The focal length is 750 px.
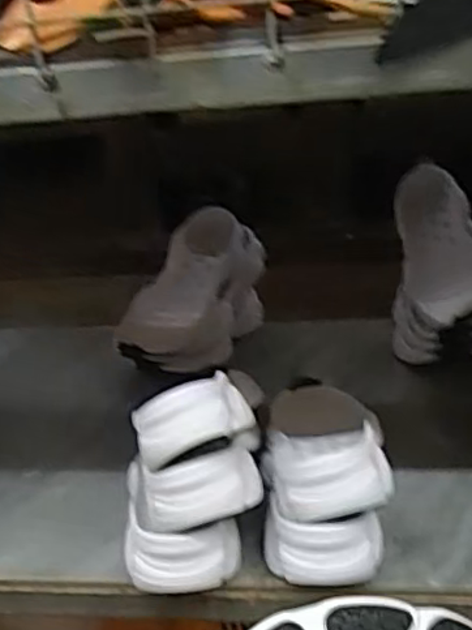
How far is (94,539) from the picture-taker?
0.645m

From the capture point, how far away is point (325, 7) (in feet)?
1.450

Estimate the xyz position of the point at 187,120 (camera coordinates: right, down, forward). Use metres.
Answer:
(-0.134, -0.514, 2.159)

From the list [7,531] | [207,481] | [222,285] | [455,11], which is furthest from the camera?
[222,285]

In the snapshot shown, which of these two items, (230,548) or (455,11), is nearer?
(455,11)

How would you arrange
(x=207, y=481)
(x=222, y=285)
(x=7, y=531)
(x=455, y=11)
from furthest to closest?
(x=222, y=285), (x=7, y=531), (x=207, y=481), (x=455, y=11)

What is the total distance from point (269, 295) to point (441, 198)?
30.99 inches

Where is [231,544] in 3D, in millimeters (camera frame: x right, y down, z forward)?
(-4, 184, 581)

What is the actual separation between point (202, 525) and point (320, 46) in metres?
0.329

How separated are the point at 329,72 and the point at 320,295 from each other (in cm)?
132.3

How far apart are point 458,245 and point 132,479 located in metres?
0.548

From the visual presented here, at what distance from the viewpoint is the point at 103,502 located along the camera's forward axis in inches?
27.61

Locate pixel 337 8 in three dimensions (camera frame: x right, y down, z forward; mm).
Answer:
(55, -163, 443)

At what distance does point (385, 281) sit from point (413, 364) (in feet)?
2.728

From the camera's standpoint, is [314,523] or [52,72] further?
[314,523]

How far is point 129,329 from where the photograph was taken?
95.8cm

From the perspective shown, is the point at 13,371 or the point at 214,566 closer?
the point at 214,566

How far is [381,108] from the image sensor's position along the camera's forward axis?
1.991 metres

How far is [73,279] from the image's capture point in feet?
7.142

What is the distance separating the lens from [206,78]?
1.495ft

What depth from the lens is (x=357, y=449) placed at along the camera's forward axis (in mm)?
564

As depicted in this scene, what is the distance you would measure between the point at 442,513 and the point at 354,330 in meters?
0.486

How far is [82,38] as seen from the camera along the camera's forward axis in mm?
456
